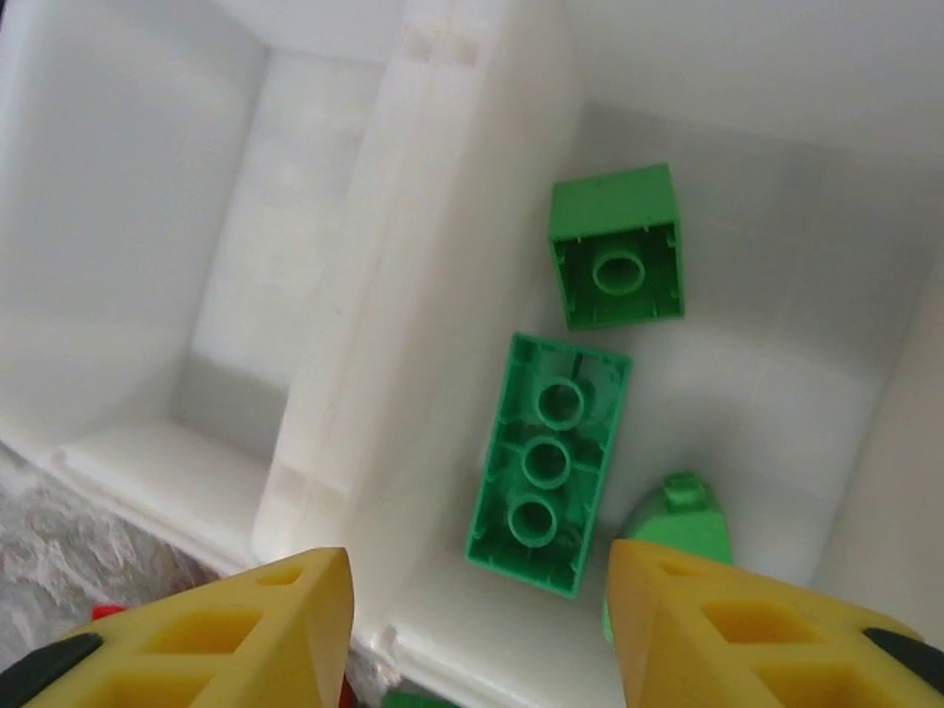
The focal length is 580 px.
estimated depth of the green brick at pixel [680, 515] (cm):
13.4
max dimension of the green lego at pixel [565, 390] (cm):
6.1
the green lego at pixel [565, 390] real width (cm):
3.0
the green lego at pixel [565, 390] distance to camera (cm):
15.1
